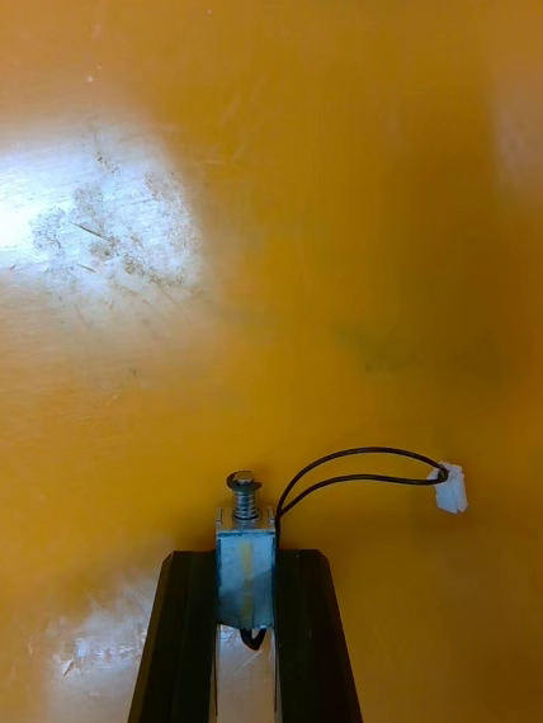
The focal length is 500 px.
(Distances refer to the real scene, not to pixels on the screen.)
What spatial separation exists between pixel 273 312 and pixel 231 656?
0.075 metres

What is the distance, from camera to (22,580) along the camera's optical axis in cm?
10.5

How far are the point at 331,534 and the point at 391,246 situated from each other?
5.9 centimetres

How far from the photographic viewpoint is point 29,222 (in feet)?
0.294

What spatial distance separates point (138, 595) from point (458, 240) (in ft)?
0.317

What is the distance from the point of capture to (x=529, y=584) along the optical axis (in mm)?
109

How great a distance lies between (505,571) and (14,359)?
0.358ft

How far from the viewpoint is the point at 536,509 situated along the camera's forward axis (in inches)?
4.13

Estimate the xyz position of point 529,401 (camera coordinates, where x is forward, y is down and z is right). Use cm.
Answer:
(10.0, 0.8, 5.1)

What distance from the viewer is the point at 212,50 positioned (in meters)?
0.084

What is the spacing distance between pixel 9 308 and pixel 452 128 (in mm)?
89

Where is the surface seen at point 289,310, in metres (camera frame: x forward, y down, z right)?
(0.095, -0.010, 0.003)

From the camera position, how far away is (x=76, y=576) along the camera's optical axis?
0.346ft

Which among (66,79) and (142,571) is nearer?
(66,79)

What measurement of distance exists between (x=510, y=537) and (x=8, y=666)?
11.1cm

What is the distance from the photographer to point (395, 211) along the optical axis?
9.1 cm

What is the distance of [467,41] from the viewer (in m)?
0.086

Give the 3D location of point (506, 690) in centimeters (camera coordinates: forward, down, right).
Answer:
(11.4, 7.2, 5.1)

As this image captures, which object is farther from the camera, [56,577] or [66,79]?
[56,577]

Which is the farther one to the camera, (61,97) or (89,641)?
(89,641)

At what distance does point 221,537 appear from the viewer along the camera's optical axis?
0.318 feet
